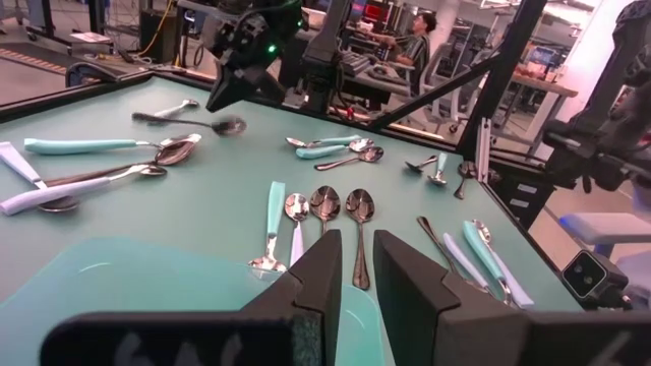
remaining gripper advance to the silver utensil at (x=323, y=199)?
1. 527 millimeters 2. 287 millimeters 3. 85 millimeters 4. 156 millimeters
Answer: 2
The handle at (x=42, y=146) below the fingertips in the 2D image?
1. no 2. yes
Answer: 1
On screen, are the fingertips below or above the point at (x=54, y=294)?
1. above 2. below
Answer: 1
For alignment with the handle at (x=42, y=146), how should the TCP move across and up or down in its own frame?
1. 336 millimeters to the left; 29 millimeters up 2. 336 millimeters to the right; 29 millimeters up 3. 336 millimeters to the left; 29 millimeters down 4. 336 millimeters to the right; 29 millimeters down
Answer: 3
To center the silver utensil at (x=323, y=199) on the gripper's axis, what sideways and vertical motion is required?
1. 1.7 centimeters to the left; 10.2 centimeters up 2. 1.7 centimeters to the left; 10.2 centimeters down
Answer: 2
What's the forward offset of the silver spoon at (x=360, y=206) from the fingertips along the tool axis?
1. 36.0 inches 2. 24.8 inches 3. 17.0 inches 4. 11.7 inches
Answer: 4
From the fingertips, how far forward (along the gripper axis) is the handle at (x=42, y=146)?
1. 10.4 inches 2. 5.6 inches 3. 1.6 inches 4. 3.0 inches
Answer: 1
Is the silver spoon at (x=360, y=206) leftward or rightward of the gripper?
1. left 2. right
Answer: 2
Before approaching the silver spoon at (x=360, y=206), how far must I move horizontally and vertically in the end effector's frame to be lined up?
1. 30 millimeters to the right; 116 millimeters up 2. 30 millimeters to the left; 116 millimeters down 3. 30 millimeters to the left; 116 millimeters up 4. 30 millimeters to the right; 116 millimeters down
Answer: 4
